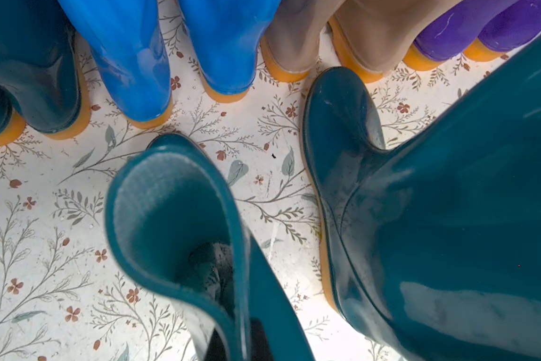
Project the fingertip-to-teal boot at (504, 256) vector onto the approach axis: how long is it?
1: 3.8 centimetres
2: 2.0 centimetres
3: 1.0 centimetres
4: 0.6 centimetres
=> 1
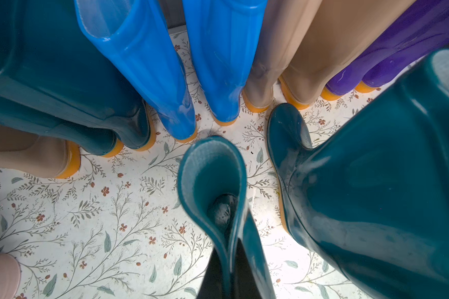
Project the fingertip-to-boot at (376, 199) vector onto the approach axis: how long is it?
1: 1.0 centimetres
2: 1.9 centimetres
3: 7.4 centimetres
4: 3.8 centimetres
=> 4
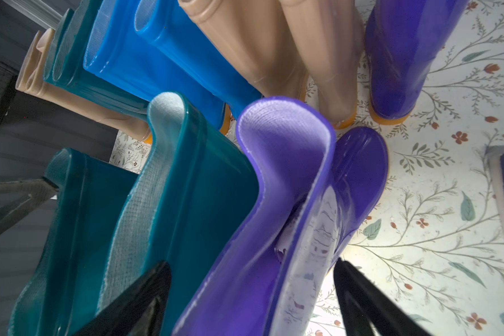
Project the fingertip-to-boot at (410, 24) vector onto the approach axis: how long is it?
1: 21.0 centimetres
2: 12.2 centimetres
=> 2
